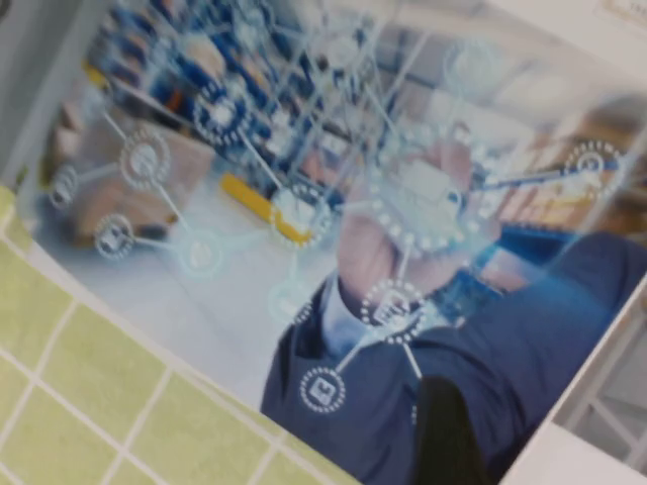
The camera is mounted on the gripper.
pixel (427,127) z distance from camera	0.178 m
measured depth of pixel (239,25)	0.193 m
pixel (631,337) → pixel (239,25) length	0.146 m
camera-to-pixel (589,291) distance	0.165 m
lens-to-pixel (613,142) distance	0.165 m
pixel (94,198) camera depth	0.206 m
